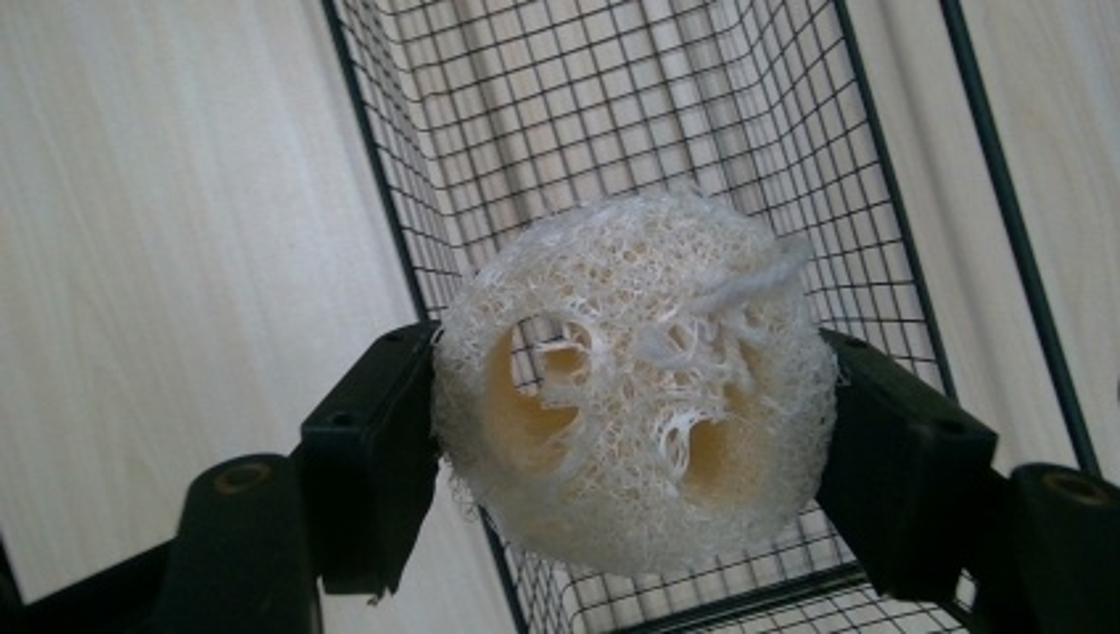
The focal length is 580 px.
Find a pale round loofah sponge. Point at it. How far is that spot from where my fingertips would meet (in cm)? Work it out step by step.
Where the fingertips would meet: pixel (604, 350), depth ≈ 11.2 cm
Pale round loofah sponge: pixel (643, 466), depth ≈ 7.3 cm
Ahead = object depth - fingertip depth = 7.3 - 11.2 = -3.9 cm
Right of the fingertips ≈ 0.2 cm
Down from the fingertips ≈ 1.2 cm
Total distance = sqrt(ahead^2 + right^2 + down^2) = sqrt((-3.9)^2 + 0.2^2 + 1.2^2) = 4.1 cm
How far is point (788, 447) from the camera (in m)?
0.075
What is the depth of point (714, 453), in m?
0.075
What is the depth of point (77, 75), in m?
0.255
